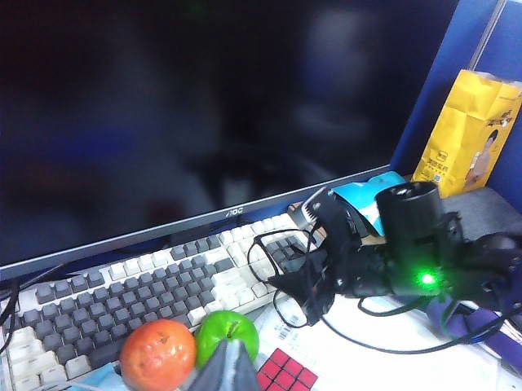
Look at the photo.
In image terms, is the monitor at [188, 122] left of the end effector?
yes
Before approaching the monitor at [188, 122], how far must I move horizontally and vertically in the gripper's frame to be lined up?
left by 0.067 metres; down by 0.026 metres
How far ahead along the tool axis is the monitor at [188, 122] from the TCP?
0.266 metres
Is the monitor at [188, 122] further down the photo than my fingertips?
no
